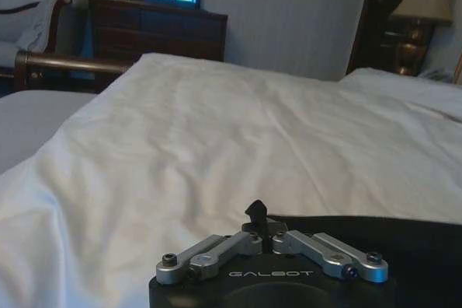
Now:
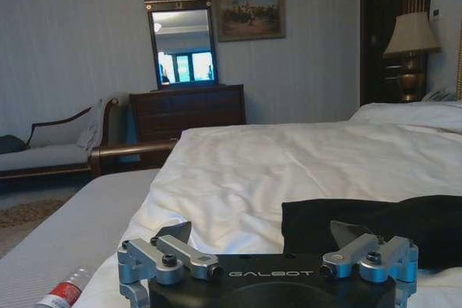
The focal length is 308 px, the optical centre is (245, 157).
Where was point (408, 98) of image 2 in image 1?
[402, 71]
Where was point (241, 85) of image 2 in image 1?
[225, 16]
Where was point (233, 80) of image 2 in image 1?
[217, 8]
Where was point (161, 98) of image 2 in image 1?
[127, 10]
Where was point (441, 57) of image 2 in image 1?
[449, 33]
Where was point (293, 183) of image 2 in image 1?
[272, 165]
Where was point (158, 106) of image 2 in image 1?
[123, 20]
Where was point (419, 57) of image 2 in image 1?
[425, 28]
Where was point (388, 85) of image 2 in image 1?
[381, 52]
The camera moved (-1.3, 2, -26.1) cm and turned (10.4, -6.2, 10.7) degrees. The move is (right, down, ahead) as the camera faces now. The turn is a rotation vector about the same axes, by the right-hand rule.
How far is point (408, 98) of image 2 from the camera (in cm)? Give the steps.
Match in image 1: (402, 71)
Lens distortion: small
Corrected for the turn = (402, 71) rotated by (-10.4, 6.2, -10.7) degrees = (424, 95)
Parallax in x = 424 - 408 = 16 px
Pixels from centre = 424 - 245 = 179 px
Depth = (focal length * move right - pixels from centre * move ahead) / parallax = (308 * (-1.3) - 179 * (-26.1)) / 16 = (-400.4 - (-4671.9)) / 16 = 4271.5 / 16 = 267.0 cm
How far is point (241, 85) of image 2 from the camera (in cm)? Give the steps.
Match in image 1: (225, 16)
Lens distortion: small
Corrected for the turn = (225, 16) rotated by (-10.4, 6.2, -10.7) degrees = (239, 82)
Parallax in y = 82 - 85 = -3 px, too small to triangulate
Estimated depth ~ 320.9 cm
